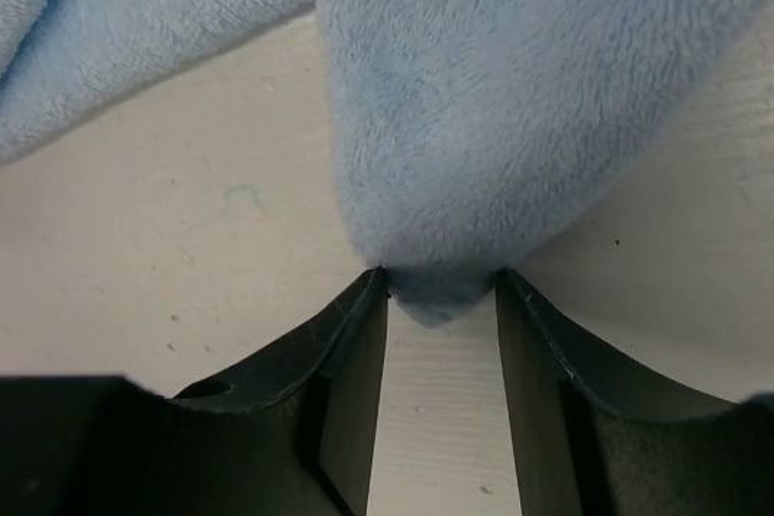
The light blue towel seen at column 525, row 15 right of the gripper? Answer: yep
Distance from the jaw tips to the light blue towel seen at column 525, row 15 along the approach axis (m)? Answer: The light blue towel seen at column 525, row 15: 0.025 m.
